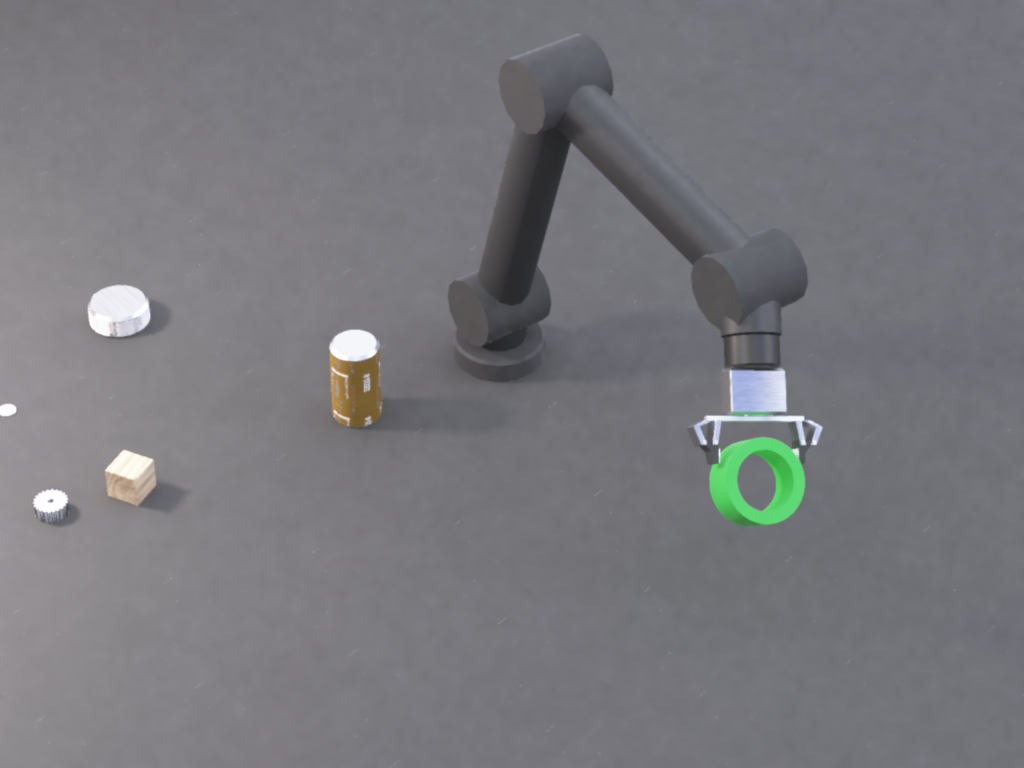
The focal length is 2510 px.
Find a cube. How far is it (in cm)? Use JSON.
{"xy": [130, 477], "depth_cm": 323.6}
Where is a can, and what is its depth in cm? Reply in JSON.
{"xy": [355, 378], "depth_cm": 333.0}
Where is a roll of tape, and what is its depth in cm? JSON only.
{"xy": [784, 474], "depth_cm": 307.3}
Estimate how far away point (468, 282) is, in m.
3.406
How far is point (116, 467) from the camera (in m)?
3.251
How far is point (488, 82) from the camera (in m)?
4.071
